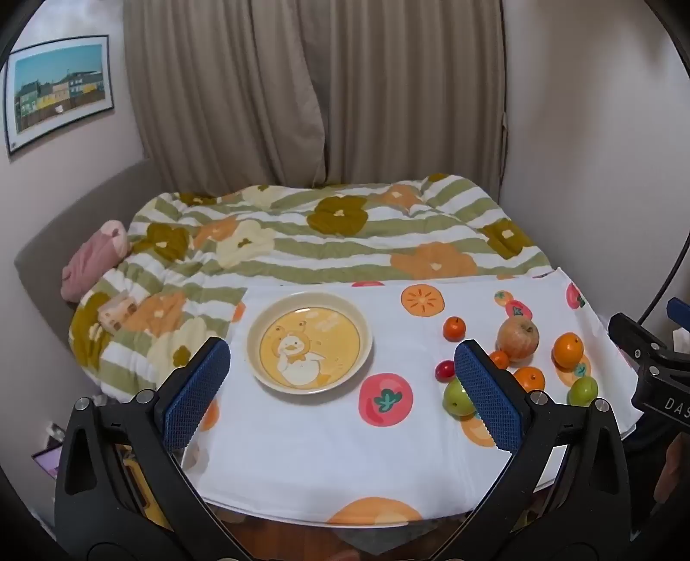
Query: Compute the depth of the surface at (290,346) in camera coordinates. Answer in millimeters. Answer in a sentence.
Result: That's 404 millimeters.
Query: What's the length of the vector from the surface at (424,452) to the surface at (126,313)? Answer in millimeters. Tell me briefly.
Result: Approximately 904 millimeters.
Query: The surface at (455,310) is how far from the camera? Answer in millimeters. Tell me briefly.
Result: 444 millimeters from the camera.
Query: What is the depth value of the surface at (126,313)? Answer in millimeters. Answer in a sentence.
Result: I'd estimate 647 millimeters.
Query: How much is the distance from the surface at (290,346) to the surface at (455,310)? Answer in millimeters. Tell me briefly.
Result: About 293 millimeters apart.
Query: Estimate depth: the surface at (500,192). Answer in millimeters. Answer in a sentence.
Result: It's roughly 1347 millimeters from the lens.
Query: Would you say the surface at (512,115) or the surface at (424,452) is farther from the camera? Answer in a sentence.
Result: The surface at (512,115) is the more distant one.
